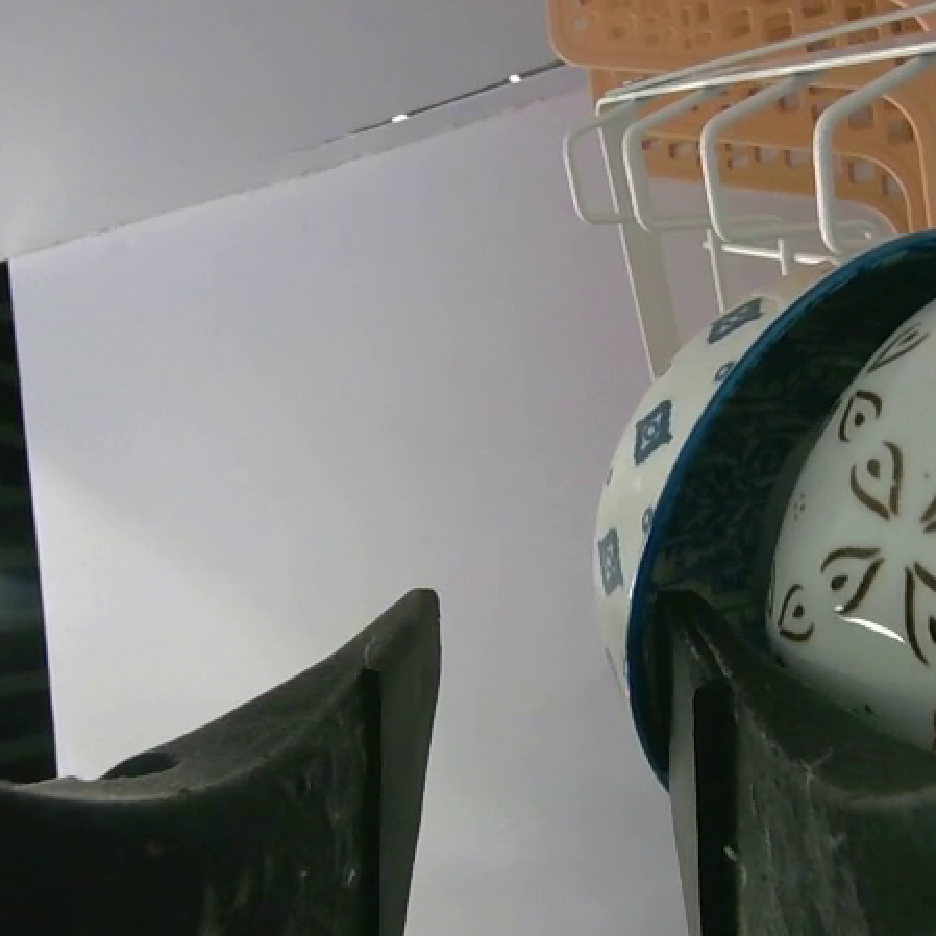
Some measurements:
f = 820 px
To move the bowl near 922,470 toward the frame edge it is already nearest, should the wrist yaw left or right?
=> left
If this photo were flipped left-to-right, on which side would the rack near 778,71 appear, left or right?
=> left
